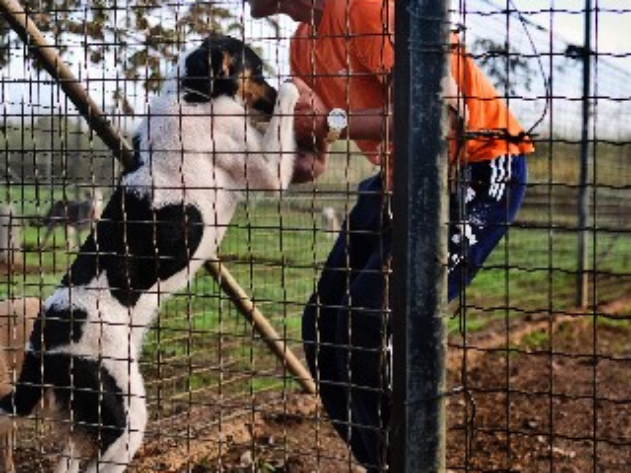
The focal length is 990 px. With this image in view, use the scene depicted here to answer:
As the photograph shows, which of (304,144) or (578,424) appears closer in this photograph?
(304,144)

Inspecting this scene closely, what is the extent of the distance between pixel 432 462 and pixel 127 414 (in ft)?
5.09

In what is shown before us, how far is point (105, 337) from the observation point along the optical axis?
367cm

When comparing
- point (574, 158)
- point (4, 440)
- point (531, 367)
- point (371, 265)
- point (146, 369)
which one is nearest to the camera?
point (371, 265)

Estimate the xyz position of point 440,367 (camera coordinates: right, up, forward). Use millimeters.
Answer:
(299, -314, 2416)

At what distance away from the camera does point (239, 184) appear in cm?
410

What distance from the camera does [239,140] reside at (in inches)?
155

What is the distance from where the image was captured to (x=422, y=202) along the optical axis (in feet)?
7.83

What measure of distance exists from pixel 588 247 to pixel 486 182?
8726mm

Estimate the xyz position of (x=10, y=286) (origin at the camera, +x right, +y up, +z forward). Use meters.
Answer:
(-1.02, -0.17, 3.26)

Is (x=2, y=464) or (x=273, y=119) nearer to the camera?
(x=273, y=119)

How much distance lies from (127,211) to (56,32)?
0.72 meters

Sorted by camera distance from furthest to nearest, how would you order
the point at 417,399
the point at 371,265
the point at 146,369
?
the point at 146,369
the point at 371,265
the point at 417,399

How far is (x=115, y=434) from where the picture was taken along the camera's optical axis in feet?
11.8

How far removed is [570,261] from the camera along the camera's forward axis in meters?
13.0

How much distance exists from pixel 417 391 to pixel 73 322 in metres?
1.64

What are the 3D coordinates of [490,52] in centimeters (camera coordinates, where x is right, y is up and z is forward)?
(41, 44, 234)

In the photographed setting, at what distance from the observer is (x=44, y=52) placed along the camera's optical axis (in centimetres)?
353

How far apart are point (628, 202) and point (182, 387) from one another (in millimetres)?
8497

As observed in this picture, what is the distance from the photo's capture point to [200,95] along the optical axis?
373 cm

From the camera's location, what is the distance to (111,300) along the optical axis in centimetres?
370

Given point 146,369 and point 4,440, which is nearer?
point 4,440

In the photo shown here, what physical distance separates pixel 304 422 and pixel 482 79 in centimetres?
287
